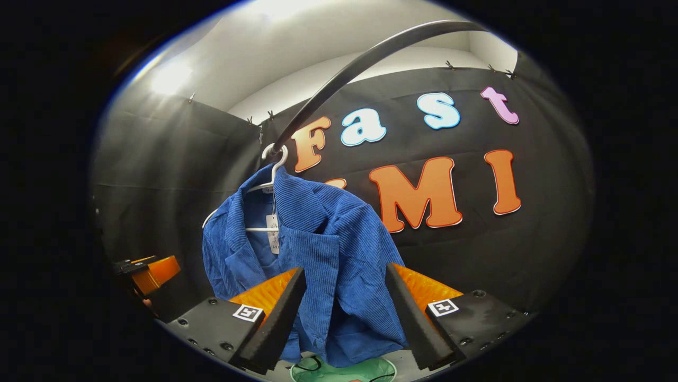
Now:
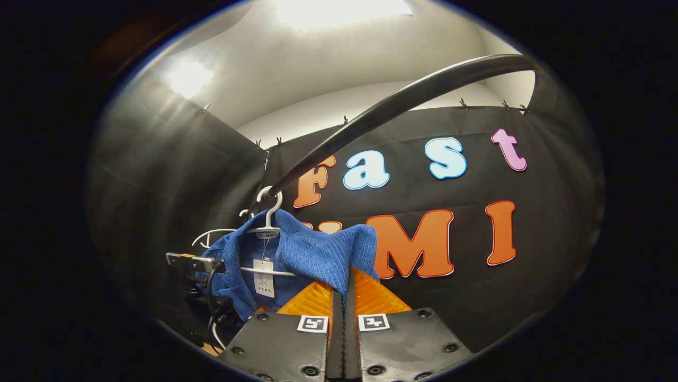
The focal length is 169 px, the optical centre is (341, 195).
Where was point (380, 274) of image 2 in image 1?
[389, 228]
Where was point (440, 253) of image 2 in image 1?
[446, 200]
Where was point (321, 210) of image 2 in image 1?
[323, 170]
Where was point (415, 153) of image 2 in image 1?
[408, 107]
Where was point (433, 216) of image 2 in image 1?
[434, 163]
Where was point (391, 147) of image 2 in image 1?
[383, 104]
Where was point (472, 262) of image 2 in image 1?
[479, 211]
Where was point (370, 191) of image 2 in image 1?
[369, 146]
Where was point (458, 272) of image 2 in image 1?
[467, 221]
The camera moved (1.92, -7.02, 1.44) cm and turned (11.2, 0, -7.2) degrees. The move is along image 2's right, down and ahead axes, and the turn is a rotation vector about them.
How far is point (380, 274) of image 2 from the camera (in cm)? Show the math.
In image 1: (389, 228)
Lens distortion: too large to triangulate
Estimated depth ≈ 61.6 cm
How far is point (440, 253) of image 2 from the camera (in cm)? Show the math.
In image 1: (446, 200)
Lens distortion: too large to triangulate
Estimated depth ≈ 54.5 cm
